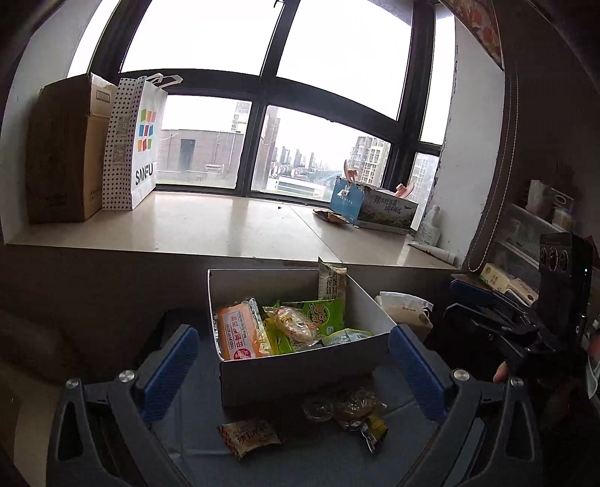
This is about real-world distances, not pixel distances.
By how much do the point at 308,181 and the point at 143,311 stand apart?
2.793 feet

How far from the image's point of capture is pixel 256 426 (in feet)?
0.817

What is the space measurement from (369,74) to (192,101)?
807 millimetres

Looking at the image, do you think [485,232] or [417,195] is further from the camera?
[417,195]

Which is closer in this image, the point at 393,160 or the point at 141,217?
the point at 141,217

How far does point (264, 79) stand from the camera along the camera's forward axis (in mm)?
703

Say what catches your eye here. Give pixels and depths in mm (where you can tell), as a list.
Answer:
- white pouch (405, 307): 473 mm
- white shopping bag (135, 146): 482 mm
- orange pack (240, 333): 335 mm
- white cardboard box (300, 371): 287 mm
- wide window sill (233, 224)
- tall packet (332, 284): 444 mm

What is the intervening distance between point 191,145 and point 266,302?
73.6cm

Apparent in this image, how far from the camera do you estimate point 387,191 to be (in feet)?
3.443

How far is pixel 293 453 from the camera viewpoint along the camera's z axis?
0.232 m

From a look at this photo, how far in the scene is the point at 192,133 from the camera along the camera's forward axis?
760 millimetres

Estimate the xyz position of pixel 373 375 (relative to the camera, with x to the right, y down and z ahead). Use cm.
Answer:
(15.2, 22.5, 39.1)

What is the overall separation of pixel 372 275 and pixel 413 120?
0.919m

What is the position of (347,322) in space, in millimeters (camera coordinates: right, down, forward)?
(109, 134, 470)

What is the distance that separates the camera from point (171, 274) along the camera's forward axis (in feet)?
1.323

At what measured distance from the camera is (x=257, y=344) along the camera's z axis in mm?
319

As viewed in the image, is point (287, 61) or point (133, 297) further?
point (287, 61)

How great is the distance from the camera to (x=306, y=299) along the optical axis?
0.491m
